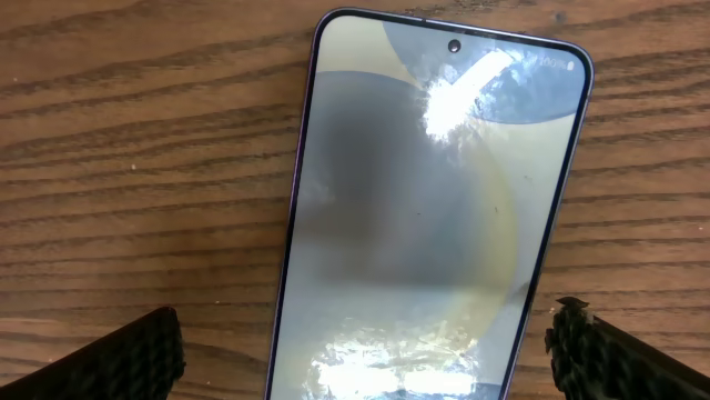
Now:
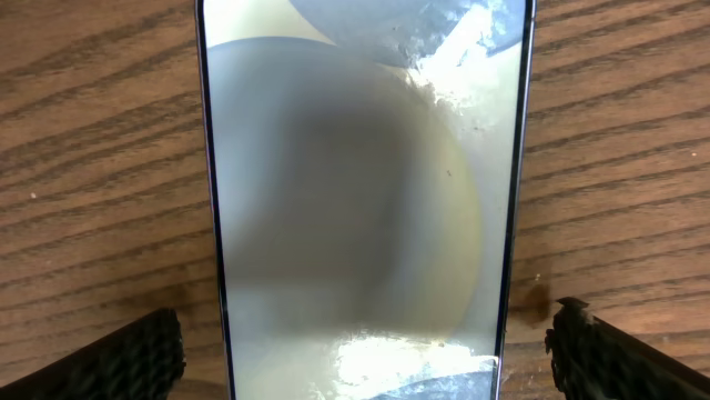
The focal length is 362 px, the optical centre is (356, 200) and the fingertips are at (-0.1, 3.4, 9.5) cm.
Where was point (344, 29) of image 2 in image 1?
[432, 77]
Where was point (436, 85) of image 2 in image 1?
[499, 136]
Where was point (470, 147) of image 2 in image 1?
[518, 191]
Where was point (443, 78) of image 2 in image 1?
[506, 131]
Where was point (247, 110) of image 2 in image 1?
[338, 128]
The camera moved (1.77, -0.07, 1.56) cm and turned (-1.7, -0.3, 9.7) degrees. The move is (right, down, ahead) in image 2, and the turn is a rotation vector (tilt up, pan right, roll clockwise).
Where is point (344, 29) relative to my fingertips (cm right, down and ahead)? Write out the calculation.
In image 1: (432, 77)
Lens distortion: small
Without the rotation = (432, 77) rotated by (1.7, 0.3, -9.7) degrees = (412, 53)
Disparity in x = 412 − 344 = 68 px
Pixels from centre = 412 − 356 = 56 px
Depth = (focal length × move right − pixels from centre × move ahead) / disparity = (362 × 1.77 − 56 × 1.56) / 68 = (640.74 − 87.36) / 68 = 553.38 / 68 = 8.1 cm
Right of the camera = (x − centre x) × depth / focal length = (344 − 356) × 8.1 / 362 = -0.3 cm
Down from the camera = (y − centre y) × depth / focal length = (29 − 200) × 8.1 / 362 = -3.8 cm
Offset = (right, down, depth) − fingertips = (-0.3, -3.8, 8.1) − (-0.1, 3.4, 9.5) = (-0.2, -7.2, -1.4) cm
Between the fingers? no
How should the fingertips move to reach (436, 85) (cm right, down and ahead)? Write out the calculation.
In image 1: (499, 136)
Lens distortion: small
Without the rotation = (499, 136) rotated by (1.7, 0.3, -9.7) degrees = (488, 101)
Disparity in x = 488 − 436 = 52 px
Pixels from centre = 488 − 356 = 132 px
Depth = (focal length × move right − pixels from centre × move ahead) / disparity = (362 × 1.77 − 132 × 1.56) / 52 = (640.74 − 205.92) / 52 = 434.82 / 52 = 8.4 cm
Right of the camera = (x − centre x) × depth / focal length = (436 − 356) × 8.4 / 362 = 1.9 cm
Down from the camera = (y − centre y) × depth / focal length = (85 − 200) × 8.4 / 362 = -2.7 cm
Offset = (right, down, depth) − fingertips = (1.9, -2.7, 8.4) − (-0.1, 3.4, 9.5) = (2.0, -6.1, -1.1) cm
Between the fingers? no
